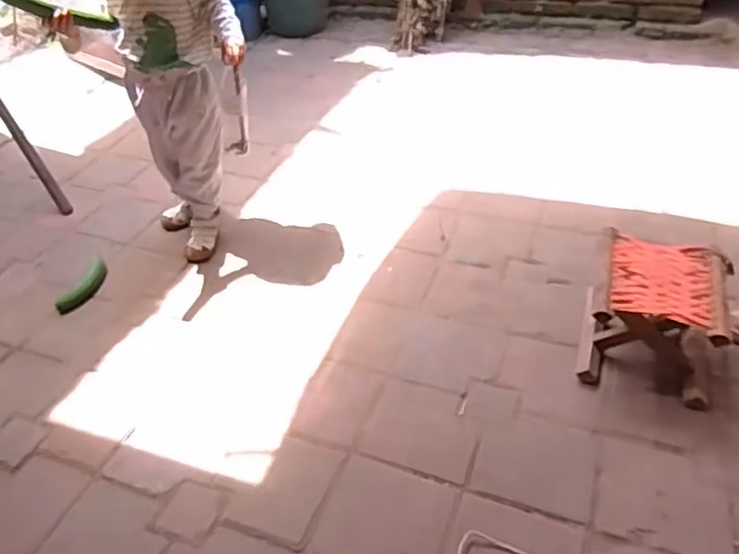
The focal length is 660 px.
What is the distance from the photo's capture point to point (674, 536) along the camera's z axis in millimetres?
1082

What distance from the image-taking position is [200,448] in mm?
1235

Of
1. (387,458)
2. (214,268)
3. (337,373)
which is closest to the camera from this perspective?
(387,458)

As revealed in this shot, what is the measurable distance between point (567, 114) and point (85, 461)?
6.942 feet

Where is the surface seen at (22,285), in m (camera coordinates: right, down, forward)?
(-0.900, 0.020, 1.654)

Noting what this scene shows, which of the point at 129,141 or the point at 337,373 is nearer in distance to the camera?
the point at 337,373

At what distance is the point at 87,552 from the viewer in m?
1.071

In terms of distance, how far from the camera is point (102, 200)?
1.954m

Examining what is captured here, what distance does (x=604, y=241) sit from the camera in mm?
1398

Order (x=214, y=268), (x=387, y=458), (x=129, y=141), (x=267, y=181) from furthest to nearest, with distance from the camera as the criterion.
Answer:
(x=129, y=141), (x=267, y=181), (x=214, y=268), (x=387, y=458)

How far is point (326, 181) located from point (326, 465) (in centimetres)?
110.3

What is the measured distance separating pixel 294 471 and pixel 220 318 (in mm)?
482

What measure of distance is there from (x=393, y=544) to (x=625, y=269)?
0.734 meters

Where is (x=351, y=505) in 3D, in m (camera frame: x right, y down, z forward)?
(-0.032, 0.386, 1.138)

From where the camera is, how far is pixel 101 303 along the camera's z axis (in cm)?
157.2

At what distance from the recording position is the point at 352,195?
208.6cm

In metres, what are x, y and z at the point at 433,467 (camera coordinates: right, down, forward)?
(0.112, 0.340, 1.205)

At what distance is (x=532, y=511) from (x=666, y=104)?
1.922 meters

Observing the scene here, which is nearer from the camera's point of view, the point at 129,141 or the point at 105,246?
the point at 105,246

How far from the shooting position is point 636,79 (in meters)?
2.647

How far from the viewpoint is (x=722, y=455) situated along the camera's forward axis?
125.0 cm

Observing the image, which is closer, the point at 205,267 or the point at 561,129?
the point at 205,267

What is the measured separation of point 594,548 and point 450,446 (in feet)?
0.924
